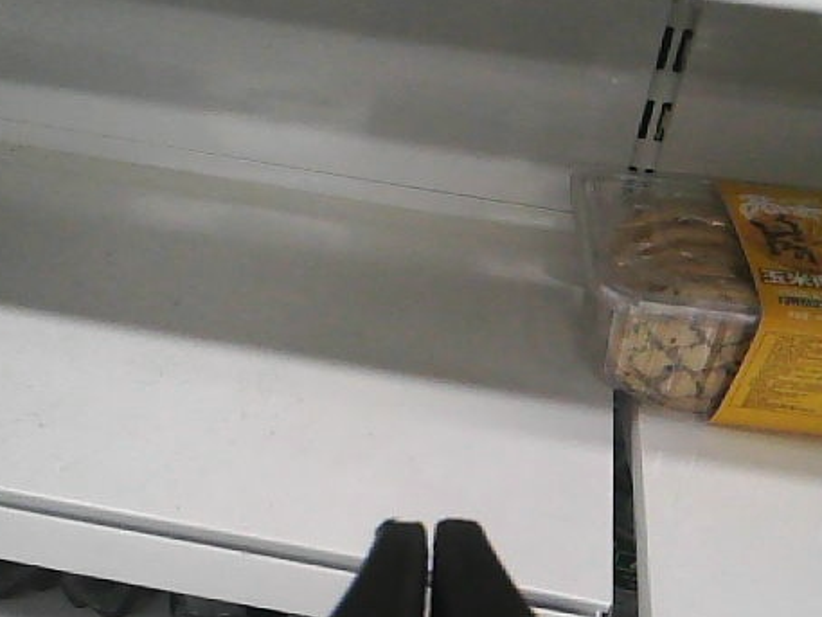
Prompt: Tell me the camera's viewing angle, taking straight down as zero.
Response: approx. 56 deg

